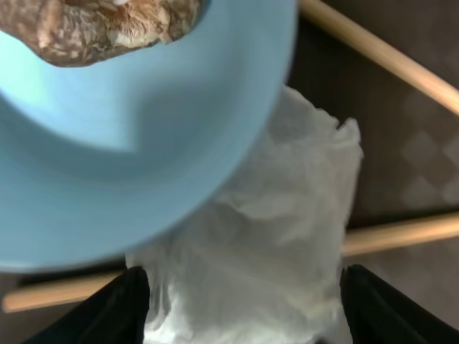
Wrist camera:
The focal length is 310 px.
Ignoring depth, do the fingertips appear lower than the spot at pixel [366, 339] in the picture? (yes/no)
no
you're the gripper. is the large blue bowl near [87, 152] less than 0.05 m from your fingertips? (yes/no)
no
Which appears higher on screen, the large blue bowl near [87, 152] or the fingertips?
the large blue bowl near [87, 152]
